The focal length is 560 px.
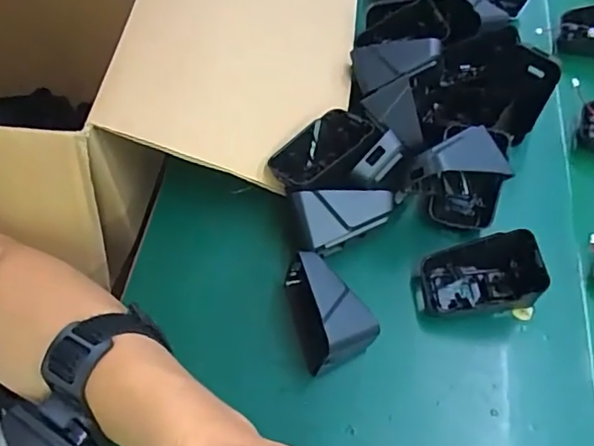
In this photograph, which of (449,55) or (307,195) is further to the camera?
(449,55)

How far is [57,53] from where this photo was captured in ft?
2.599

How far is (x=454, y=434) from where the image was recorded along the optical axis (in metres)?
0.331

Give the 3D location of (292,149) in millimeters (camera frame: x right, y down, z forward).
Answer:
(-3, -50, 386)

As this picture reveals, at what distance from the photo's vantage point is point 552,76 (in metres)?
0.412

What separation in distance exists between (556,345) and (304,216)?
17.4 cm

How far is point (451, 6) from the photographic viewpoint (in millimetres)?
478

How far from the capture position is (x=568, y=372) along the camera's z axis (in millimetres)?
349

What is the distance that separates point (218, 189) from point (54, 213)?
12.0 centimetres

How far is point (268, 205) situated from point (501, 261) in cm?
15.8

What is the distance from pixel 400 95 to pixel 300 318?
7.06 inches

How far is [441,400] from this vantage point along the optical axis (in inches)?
13.41

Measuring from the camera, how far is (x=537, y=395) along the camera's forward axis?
342 mm

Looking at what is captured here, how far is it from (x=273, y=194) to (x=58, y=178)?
146 mm

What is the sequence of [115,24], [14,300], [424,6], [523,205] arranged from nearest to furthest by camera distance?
[14,300] → [523,205] → [424,6] → [115,24]

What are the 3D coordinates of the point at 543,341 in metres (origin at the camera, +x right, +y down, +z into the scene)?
(0.152, 0.073, 0.359)

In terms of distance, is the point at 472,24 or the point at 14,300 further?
the point at 472,24

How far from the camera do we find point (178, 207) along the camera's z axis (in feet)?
1.513

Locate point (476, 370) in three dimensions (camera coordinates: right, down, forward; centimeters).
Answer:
(10.9, 8.9, 35.0)

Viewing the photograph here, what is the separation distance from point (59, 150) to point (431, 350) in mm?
270

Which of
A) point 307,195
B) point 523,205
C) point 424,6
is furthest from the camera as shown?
point 424,6

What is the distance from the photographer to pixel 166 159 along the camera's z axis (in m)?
0.453
